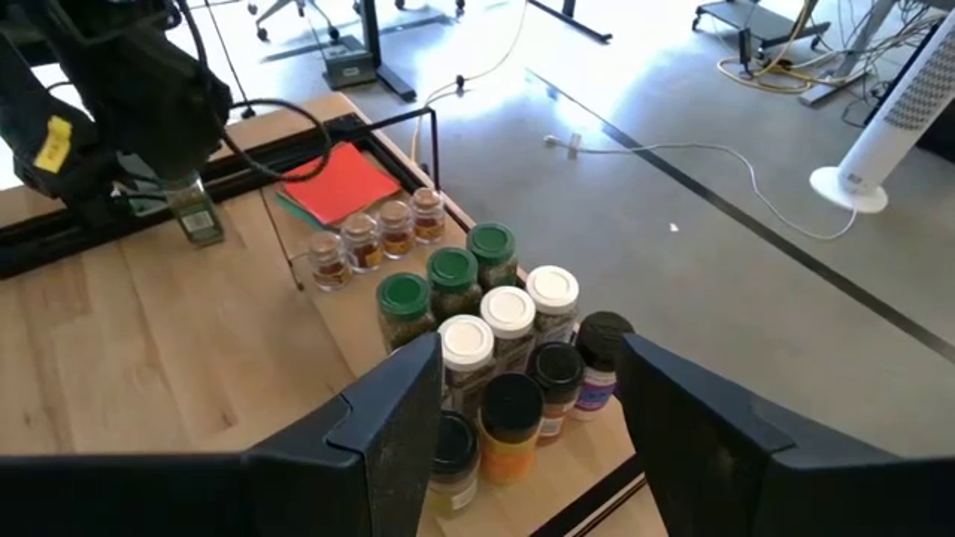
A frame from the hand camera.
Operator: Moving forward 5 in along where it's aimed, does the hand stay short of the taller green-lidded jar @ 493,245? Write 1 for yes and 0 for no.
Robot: 1
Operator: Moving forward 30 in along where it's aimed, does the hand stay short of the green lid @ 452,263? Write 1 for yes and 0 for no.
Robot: 0
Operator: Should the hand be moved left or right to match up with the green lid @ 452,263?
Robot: left
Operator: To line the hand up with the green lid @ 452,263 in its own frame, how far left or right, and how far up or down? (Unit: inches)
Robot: 1.6 to the left / 3.4 down
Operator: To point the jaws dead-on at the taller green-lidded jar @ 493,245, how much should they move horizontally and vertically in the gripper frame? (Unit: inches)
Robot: 0.2 to the left / 3.0 down
